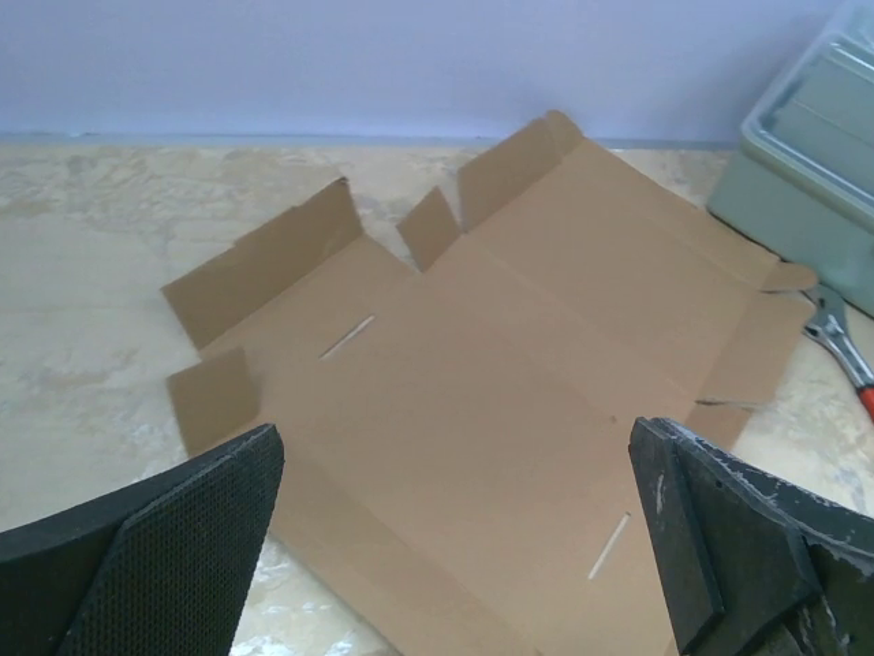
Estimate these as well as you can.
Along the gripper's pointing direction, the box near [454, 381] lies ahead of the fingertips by 204 mm.
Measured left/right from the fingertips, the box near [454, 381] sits 27 mm left.
